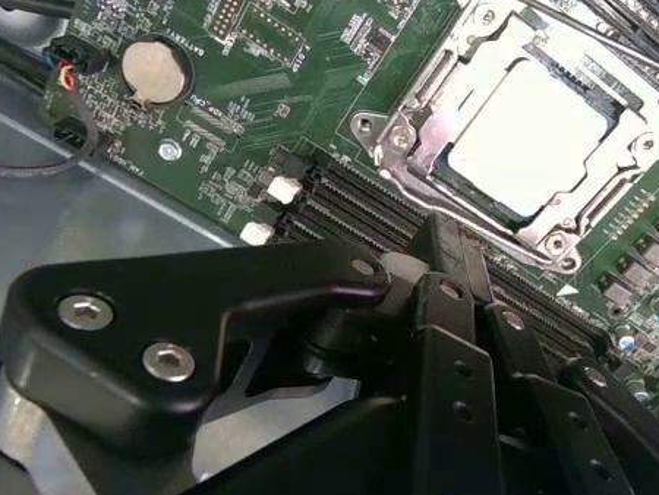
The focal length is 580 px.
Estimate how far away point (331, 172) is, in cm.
20.7
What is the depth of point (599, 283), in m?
0.23
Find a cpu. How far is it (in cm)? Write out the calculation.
Location: (533, 138)
Edges: (490, 196), (571, 89)
Apparent span = sqrt((571 - 490)**2 + (196 - 89)**2) = 134 px
Actual span ~ 4.4 cm
Distance = focal length * actual span / apparent span = 580 * 4.4 / 134 = 19.0 cm
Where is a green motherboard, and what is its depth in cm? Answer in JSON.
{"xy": [232, 35], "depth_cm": 18.8}
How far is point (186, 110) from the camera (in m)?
0.20
